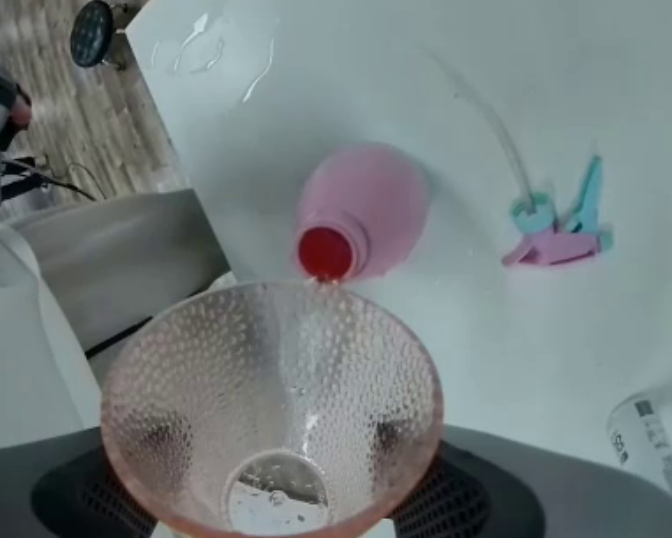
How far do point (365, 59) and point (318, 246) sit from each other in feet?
0.60

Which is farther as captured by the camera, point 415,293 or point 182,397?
point 415,293

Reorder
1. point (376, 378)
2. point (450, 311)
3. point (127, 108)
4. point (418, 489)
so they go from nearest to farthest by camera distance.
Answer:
point (418, 489)
point (376, 378)
point (450, 311)
point (127, 108)

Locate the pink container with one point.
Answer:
[362,201]

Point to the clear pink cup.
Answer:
(276, 406)

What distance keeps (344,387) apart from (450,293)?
0.606 ft

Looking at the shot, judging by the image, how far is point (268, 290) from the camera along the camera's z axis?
0.09 metres

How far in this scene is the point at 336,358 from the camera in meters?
0.09

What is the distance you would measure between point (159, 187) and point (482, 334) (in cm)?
152.1

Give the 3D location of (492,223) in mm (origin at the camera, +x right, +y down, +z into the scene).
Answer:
(129, -38, 214)

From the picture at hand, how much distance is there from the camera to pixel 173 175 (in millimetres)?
1158

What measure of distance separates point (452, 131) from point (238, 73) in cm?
19.1

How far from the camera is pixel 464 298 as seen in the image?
244 mm

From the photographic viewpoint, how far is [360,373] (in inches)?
3.54

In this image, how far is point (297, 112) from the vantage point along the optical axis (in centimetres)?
21.7

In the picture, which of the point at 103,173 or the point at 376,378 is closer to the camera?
the point at 376,378

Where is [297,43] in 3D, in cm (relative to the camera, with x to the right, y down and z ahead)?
(-2.3, -19.2, 19.2)

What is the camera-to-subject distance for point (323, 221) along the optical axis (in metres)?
0.10

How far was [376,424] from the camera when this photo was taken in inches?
3.34
